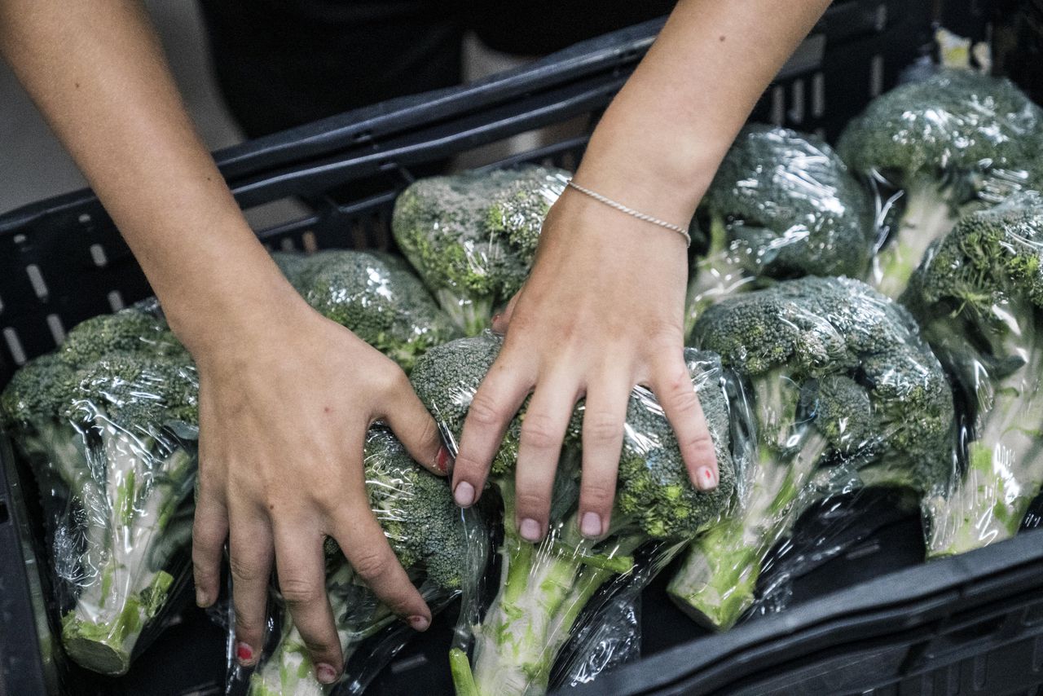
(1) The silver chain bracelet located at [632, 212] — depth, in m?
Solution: 0.611
